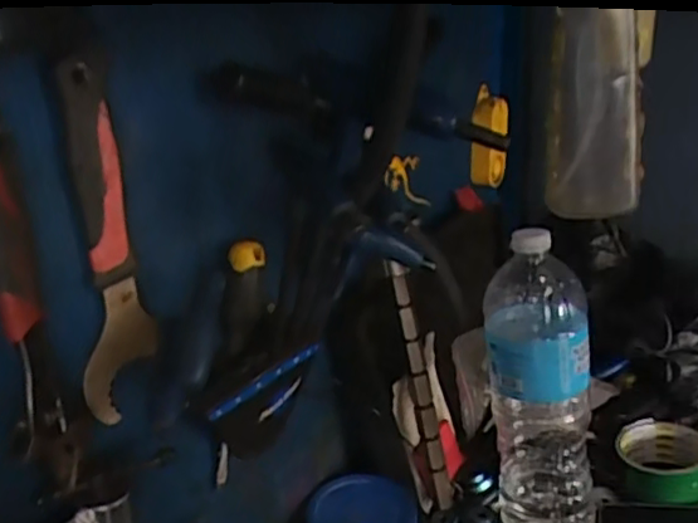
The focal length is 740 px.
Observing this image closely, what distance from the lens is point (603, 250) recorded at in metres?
0.953

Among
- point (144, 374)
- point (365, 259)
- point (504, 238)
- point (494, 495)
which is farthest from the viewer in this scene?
point (504, 238)

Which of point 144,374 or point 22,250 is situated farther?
point 144,374

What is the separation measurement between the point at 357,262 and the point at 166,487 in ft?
0.765

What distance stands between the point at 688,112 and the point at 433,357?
0.345m

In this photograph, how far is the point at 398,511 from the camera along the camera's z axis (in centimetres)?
70.4

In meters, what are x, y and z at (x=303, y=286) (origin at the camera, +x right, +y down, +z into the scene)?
(-0.037, 0.020, 0.600)

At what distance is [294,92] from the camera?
514mm

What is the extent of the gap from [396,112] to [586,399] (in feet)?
1.096

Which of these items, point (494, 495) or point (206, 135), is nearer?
point (206, 135)

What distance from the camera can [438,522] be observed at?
2.445ft

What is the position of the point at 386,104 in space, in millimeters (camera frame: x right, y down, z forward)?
(24, -102, 482)

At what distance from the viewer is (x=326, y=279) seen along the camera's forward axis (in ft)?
2.042

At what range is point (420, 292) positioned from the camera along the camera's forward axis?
79.4 cm

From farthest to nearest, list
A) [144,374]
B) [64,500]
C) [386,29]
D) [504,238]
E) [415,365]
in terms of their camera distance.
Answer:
[504,238], [415,365], [144,374], [64,500], [386,29]

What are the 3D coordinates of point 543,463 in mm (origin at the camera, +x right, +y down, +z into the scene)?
(180, 187, 690)

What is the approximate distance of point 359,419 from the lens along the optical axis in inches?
28.37

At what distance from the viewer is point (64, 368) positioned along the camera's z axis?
0.455 m

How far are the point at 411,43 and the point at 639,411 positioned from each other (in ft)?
1.933

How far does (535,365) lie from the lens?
63.4cm

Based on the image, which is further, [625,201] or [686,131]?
[686,131]

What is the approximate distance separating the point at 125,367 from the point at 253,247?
129 millimetres

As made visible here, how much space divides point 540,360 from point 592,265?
1.305ft
